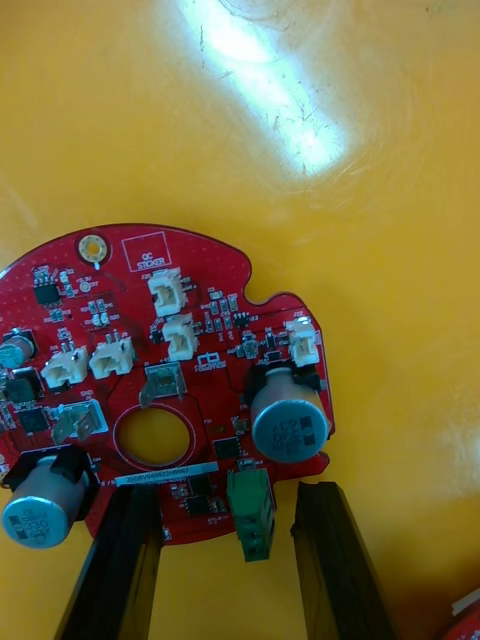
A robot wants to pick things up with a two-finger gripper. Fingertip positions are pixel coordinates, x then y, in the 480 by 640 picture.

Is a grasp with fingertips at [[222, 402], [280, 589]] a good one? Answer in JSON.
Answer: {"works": false, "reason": "blocked"}

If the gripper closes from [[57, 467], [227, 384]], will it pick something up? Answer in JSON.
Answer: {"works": false, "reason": "misses"}

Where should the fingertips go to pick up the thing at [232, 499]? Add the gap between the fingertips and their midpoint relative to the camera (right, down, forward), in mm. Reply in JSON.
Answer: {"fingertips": [[195, 519], [316, 488]], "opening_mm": 33, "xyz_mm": [6, 51, 103]}

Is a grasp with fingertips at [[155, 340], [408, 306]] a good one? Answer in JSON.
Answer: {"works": false, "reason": "slips"}

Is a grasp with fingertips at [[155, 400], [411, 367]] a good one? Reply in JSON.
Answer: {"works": true}

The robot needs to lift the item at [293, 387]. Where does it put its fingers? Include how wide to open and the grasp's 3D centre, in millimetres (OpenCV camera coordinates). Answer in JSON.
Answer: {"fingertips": [[178, 426], [404, 347]], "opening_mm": 55, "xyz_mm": [13, 18, 90]}

